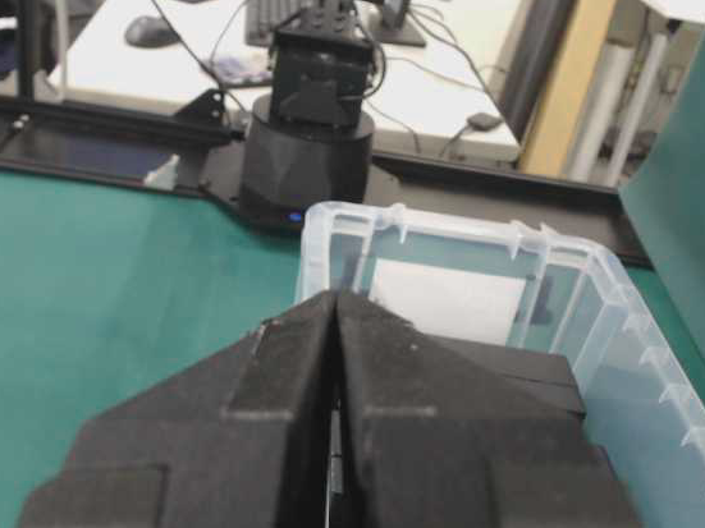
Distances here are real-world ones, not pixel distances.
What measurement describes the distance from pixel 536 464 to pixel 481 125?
1.000 meters

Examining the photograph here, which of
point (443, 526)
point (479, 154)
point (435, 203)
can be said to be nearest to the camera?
point (443, 526)

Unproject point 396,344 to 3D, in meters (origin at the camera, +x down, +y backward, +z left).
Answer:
(0.011, -0.115, -0.006)

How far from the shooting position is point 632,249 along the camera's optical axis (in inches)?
30.00

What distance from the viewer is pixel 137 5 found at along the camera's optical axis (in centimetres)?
129.1

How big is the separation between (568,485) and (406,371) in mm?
29

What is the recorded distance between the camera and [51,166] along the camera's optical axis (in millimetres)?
737

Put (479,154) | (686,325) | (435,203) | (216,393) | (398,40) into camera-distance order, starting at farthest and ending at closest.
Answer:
(398,40)
(479,154)
(435,203)
(686,325)
(216,393)

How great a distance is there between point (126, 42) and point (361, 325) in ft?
3.549

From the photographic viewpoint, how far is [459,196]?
2.629 ft

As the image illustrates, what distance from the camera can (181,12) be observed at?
1220 millimetres

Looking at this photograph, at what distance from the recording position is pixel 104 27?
3.825 ft

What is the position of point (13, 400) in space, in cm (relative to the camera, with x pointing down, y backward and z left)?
(8.1, -48.4, 20.0)

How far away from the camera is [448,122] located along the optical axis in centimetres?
105.7

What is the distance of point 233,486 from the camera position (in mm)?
81

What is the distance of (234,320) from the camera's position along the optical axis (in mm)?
595

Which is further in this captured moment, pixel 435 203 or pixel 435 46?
pixel 435 46

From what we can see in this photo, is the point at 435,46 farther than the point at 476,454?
Yes

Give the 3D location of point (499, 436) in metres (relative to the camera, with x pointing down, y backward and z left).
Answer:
(0.018, -0.088, -0.016)

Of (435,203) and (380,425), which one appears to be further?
(435,203)

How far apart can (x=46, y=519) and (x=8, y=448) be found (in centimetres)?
41.4

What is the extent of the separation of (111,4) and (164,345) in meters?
0.886
